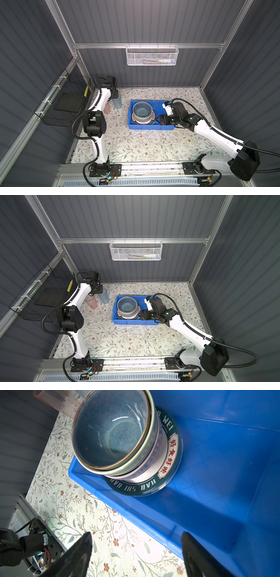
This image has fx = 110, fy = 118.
How do I reposition the tool tip sideways and up or down so it's aimed at the stacked blue bowl located at (107, 428)?
Answer: 6.0 centimeters to the left; 6.0 centimeters up
Which direction along the image's vertical axis must the gripper shift to point at the blue bin located at (226, 454)?
Answer: Up
How far is the blue bin located at (226, 454) laterally from where the fingertips are?
Answer: 17.2 centimeters to the right
Robot, how far forward along the tool axis is the stacked blue bowl located at (107, 428) from your fingertips?
Answer: 19.5 centimeters
Would the blue bin located at (226, 454) remain out ahead of the end effector after it moves 35 centimeters forward?
Answer: No
